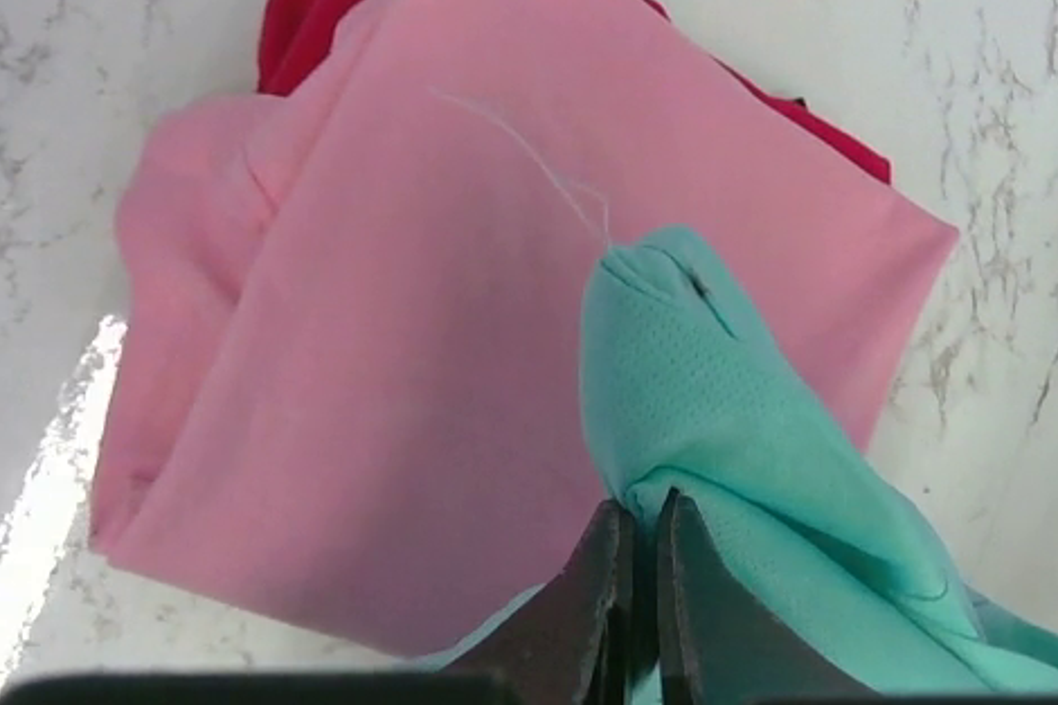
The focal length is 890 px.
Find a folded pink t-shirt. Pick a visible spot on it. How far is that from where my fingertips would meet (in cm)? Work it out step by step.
Where the fingertips would meet: at (646, 517), depth: about 14.9 cm
Folded pink t-shirt: at (440, 266), depth: about 26.5 cm
Forward = object depth - fingertip depth = 26.5 - 14.9 = 11.6 cm
Right of the fingertips: about -6.3 cm
Down from the fingertips: about -6.1 cm
Distance = sqrt(forward^2 + right^2 + down^2) = sqrt(11.6^2 + (-6.3)^2 + (-6.1)^2) = 14.5 cm
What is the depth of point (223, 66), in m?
0.310
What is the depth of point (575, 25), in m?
0.275
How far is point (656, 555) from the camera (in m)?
0.116
